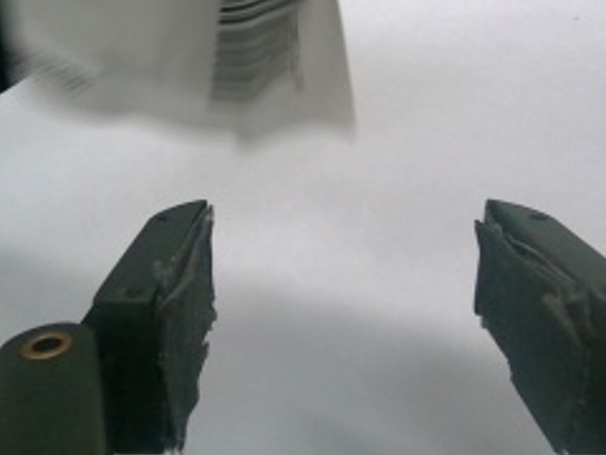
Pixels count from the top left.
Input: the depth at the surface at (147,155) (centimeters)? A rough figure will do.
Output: 28 cm
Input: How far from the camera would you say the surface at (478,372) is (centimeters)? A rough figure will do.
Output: 16 cm
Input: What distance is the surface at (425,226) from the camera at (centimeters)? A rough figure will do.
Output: 20 cm
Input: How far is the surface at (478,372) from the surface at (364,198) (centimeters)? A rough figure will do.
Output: 9 cm
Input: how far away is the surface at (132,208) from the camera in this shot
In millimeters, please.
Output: 248 mm
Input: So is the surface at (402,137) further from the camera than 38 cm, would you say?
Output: no
